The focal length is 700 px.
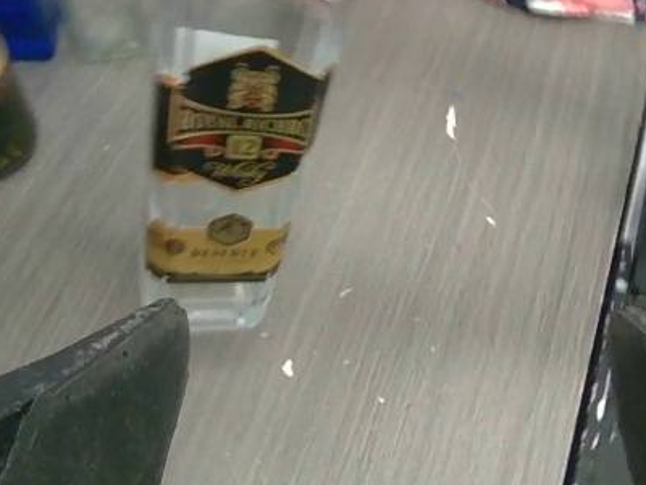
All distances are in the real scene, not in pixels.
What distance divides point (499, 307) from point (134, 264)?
24.9 cm

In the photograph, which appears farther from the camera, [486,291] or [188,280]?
[486,291]

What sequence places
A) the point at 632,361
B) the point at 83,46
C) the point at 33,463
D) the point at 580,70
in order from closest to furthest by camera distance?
1. the point at 33,463
2. the point at 632,361
3. the point at 83,46
4. the point at 580,70

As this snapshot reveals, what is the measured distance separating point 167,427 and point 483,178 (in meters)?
0.425

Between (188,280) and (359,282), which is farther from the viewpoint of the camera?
(359,282)

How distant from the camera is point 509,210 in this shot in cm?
51.7

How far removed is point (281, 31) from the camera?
0.815 feet

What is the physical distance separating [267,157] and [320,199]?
217 mm

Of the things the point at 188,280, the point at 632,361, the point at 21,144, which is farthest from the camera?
the point at 21,144

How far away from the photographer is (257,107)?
27.1 cm

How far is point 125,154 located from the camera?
1.677ft

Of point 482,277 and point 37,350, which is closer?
point 37,350

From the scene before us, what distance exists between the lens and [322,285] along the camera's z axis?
48.1 centimetres

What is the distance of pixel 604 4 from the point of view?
1.957 ft

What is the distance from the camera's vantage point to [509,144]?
543 millimetres

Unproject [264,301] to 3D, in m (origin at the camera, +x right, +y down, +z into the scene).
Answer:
(-0.031, 0.032, 0.391)

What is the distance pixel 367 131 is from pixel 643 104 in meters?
0.247

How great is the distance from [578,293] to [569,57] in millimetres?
223

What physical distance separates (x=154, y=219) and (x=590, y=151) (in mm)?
372

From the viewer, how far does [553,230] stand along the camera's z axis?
1.683ft

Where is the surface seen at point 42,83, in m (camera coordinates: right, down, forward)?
(-0.202, -0.116, 0.530)

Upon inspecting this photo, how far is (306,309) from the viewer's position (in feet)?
1.549

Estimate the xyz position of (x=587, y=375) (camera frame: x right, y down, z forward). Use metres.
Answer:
(0.185, 0.094, 0.473)
